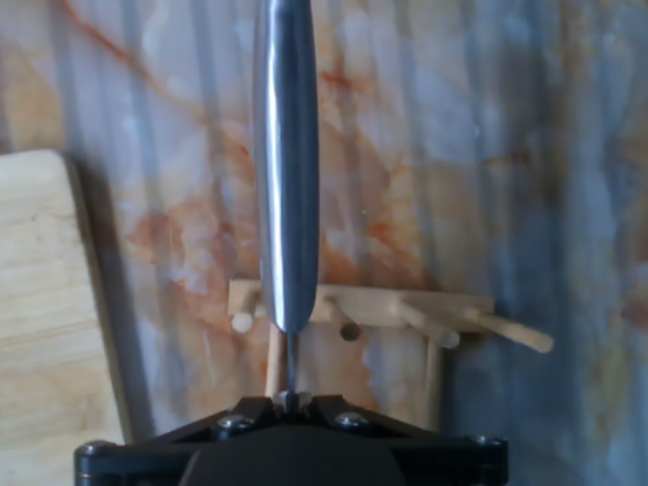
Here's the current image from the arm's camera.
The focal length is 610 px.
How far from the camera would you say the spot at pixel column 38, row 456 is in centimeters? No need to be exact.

34

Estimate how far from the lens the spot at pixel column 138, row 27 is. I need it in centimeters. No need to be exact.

35

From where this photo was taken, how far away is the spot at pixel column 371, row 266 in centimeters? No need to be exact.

37

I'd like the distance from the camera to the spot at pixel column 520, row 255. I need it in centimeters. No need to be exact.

38

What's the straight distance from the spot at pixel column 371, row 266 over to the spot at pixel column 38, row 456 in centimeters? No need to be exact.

22

